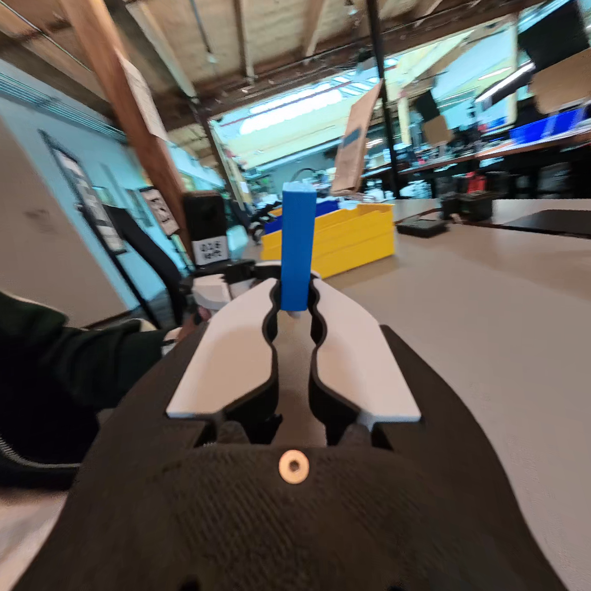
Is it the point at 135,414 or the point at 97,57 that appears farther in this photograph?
the point at 97,57

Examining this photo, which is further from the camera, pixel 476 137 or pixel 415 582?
pixel 476 137

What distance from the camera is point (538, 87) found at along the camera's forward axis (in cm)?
142.1

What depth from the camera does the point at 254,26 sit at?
4.02 m

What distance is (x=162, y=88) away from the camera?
4776mm

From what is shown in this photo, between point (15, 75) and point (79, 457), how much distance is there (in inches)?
206.55

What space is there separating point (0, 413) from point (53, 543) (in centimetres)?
34.3

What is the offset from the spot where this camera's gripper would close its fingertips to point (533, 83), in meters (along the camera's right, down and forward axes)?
(1.368, -1.212, 1.279)

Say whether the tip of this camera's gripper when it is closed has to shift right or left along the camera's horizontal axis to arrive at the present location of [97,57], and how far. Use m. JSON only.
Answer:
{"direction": "left", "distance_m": 1.130}

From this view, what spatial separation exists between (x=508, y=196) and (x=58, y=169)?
5.33m

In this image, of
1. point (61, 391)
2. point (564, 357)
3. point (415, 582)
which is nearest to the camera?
point (415, 582)

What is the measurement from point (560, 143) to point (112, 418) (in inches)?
84.13

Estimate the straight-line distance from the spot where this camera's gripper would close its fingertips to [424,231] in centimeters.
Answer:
53.2

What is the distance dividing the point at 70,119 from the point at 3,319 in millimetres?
5667

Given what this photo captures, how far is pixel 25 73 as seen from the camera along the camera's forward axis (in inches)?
129.39

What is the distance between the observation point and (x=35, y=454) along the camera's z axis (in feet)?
0.83

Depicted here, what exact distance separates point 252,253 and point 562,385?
3.193 feet

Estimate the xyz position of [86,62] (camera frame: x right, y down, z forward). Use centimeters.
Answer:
(-301.3, -335.9, 358.2)

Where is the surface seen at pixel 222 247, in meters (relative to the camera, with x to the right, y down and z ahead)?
(-0.088, -0.057, 0.299)

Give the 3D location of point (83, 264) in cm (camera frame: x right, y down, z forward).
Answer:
(-300.9, -44.3, 351.6)

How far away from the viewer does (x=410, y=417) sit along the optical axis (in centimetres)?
6.4

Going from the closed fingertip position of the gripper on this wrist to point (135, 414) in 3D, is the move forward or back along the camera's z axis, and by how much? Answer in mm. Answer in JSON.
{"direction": "back", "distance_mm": 83}

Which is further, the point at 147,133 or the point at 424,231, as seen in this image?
the point at 147,133

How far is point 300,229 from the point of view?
110 mm

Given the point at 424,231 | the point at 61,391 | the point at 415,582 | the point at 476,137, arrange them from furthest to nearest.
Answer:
the point at 476,137
the point at 424,231
the point at 61,391
the point at 415,582

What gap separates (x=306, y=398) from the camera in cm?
25.2

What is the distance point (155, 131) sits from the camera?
159.0 centimetres
